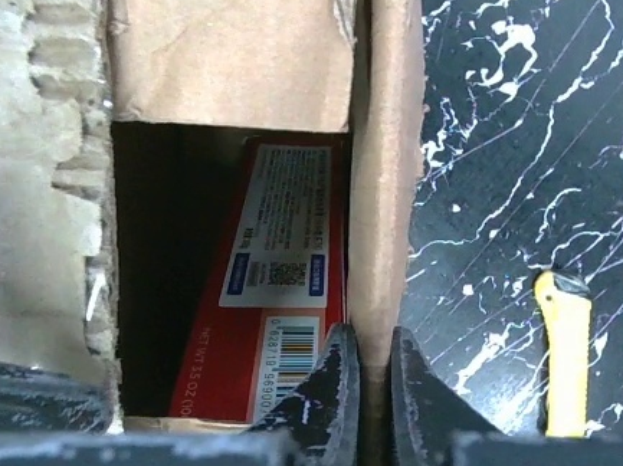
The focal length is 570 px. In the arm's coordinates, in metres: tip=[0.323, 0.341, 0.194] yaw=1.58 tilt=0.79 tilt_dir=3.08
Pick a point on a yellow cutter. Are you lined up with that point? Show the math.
Yellow cutter: pixel (563, 298)
Where the gripper would land if lowered vertically: (378, 342)
Error right in the image ≈ 0.119 m
Error up in the image ≈ -0.015 m, after correcting for the viewing angle (in raw pixels, the point is above the landing spot)
Image right, in the arm's axes = (cos(yaw), sin(yaw)) = (cos(1.58), sin(1.58)) = (-0.009, 1.000)
Image up, in the arm's axes = (-sin(yaw), cos(yaw)) = (-1.000, -0.009)
Move = error right · image right + error up · image up = 0.119 · (-0.009, 1.000) + (-0.015) · (-1.000, -0.009) = (0.014, 0.119) m
Target = tip + move = (0.323, 0.341) + (0.014, 0.119) = (0.337, 0.460) m
Distance to move = √(0.014² + 0.119²) = 0.120 m
Lined up (within 0.02 m)? 0.120 ≥ 0.02, so no
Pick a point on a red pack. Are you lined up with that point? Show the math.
Red pack: pixel (272, 299)
Where the gripper would land if lowered vertically: (378, 342)
Error right in the image ≈ -0.033 m
Error up in the image ≈ 0.006 m
Image right, in the arm's axes = (cos(yaw), sin(yaw)) = (cos(1.58), sin(1.58)) = (-0.009, 1.000)
Image up, in the arm's axes = (-sin(yaw), cos(yaw)) = (-1.000, -0.009)
Move = error right · image right + error up · image up = -0.033 · (-0.009, 1.000) + 0.006 · (-1.000, -0.009) = (-0.006, -0.033) m
Target = tip + move = (0.323, 0.341) + (-0.006, -0.033) = (0.317, 0.308) m
Distance to move = √((-0.006)² + (-0.033)²) = 0.034 m
Lined up (within 0.02 m)? 0.034 ≥ 0.02, so no
